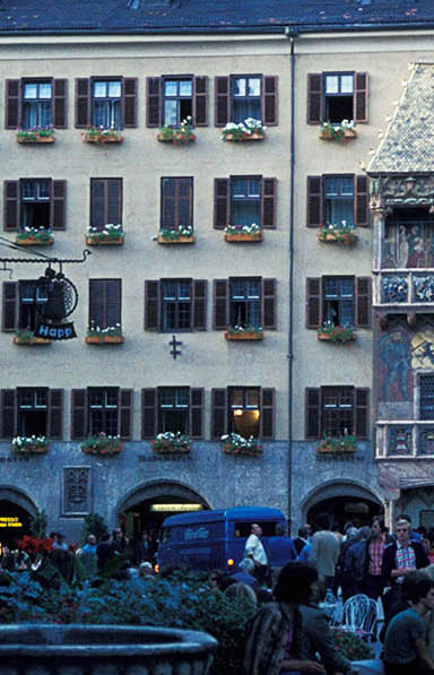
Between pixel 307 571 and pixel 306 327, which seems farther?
pixel 306 327

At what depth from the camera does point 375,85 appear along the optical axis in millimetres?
58931

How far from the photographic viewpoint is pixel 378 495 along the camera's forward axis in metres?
57.1

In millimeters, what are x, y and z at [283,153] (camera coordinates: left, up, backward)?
(-1728, 4816, -58686)

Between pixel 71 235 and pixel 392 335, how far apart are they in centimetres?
897

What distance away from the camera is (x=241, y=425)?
58.2m

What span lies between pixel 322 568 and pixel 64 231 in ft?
70.6

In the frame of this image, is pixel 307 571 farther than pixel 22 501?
No

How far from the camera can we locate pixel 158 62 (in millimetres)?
59600

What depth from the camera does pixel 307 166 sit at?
58.7 meters

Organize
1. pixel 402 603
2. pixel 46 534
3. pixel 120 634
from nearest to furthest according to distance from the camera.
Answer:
pixel 120 634 → pixel 402 603 → pixel 46 534

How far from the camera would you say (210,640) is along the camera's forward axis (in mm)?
10668

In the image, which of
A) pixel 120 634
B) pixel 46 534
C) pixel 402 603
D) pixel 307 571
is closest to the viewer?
pixel 120 634

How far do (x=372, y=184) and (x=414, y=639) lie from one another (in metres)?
40.2

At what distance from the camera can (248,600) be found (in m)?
16.7

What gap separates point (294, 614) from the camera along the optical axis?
14.3m

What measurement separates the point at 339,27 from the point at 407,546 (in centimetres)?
2678

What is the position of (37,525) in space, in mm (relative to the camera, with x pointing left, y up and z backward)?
(4507, -4720, -56872)

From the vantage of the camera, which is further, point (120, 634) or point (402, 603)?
point (402, 603)

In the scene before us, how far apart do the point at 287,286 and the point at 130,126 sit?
6.05 metres

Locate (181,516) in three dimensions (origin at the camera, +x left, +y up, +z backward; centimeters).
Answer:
(80, -400, -5058)

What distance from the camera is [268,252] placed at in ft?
192

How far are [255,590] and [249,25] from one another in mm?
39270
